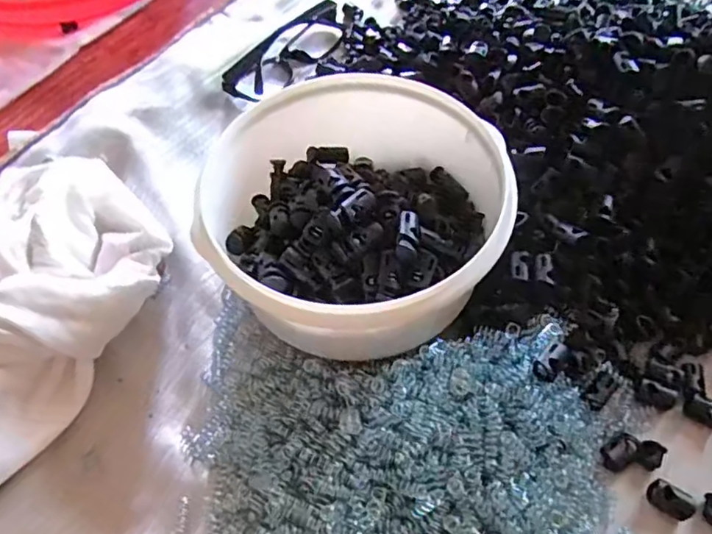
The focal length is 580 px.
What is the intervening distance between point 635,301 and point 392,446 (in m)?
0.171

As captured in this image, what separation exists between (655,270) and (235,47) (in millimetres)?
368

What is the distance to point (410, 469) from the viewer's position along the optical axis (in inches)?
10.91

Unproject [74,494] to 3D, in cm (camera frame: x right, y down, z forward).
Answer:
(-14.0, 11.4, 29.1)

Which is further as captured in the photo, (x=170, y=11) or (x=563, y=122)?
(x=170, y=11)

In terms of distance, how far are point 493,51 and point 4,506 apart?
0.390m

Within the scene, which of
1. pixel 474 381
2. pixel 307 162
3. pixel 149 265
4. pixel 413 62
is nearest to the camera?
pixel 474 381

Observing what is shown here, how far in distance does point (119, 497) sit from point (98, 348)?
77mm

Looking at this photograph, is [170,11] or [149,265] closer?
[149,265]

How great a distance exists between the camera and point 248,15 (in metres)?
0.531

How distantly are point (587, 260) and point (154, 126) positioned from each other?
310mm

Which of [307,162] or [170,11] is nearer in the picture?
[307,162]

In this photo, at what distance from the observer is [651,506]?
0.956 feet

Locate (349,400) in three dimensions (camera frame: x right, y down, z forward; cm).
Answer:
(-0.3, 6.8, 29.9)

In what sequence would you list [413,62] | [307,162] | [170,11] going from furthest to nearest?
[170,11] > [413,62] > [307,162]

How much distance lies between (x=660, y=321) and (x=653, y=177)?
8.4 cm

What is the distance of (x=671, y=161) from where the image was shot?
1.123 ft

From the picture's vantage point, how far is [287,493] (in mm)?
278

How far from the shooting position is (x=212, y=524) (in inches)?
11.02

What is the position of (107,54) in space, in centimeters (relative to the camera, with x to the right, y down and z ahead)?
(-21.9, -18.7, 51.5)

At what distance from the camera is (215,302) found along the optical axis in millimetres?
353

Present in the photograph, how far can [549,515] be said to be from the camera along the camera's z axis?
27.5 centimetres

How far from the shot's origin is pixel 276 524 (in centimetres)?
27.2
